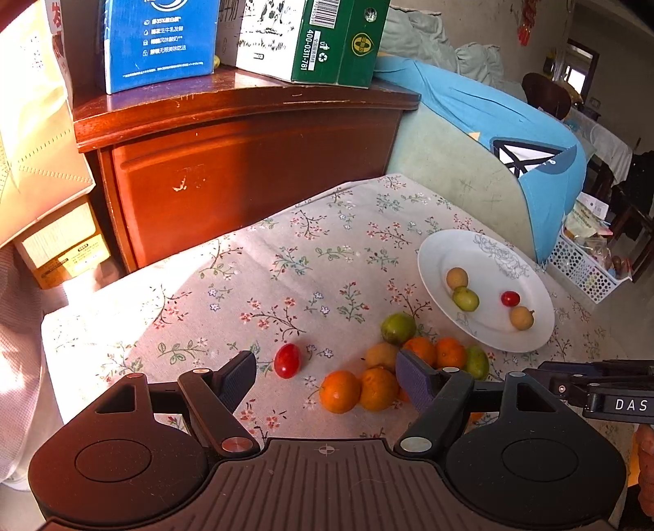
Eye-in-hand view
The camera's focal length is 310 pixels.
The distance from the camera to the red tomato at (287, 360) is 22.7 cm.
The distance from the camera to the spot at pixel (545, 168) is 33.7 cm.
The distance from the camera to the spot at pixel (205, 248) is 31.7 cm.
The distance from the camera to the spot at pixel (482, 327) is 29.4 cm.
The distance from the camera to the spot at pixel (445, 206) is 46.2 cm.
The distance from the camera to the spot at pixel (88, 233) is 31.6 cm.
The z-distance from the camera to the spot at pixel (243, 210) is 35.4 cm.
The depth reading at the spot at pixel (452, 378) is 9.2 cm.
